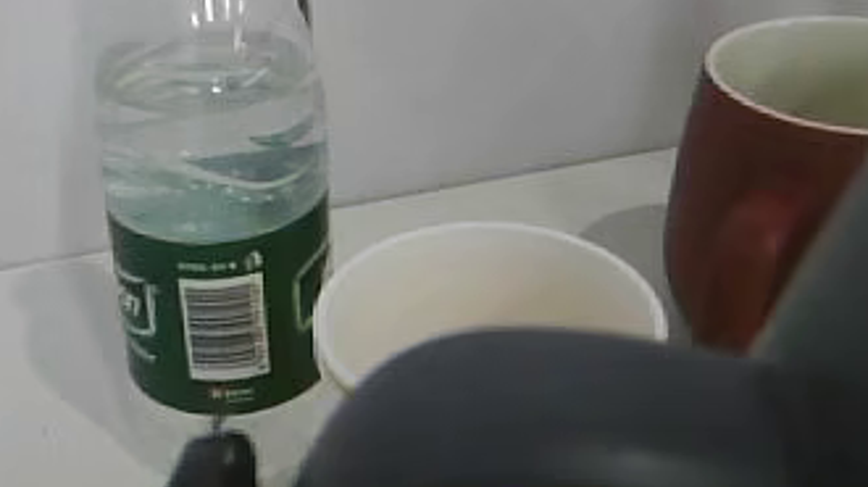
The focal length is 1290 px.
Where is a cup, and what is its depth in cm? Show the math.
Position in the image: (800, 93)
Endpoints: (670, 283), (851, 18)
Apparent size = sqrt((851 - 670)^2 + (283 - 18)^2) = 321 px
Actual size: about 9.6 cm
Distance = focal length * actual size / apparent size = 1290 * 9.6 / 321 = 38.6 cm
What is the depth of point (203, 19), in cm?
31.1
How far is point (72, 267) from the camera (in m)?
0.449
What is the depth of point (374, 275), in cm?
29.0
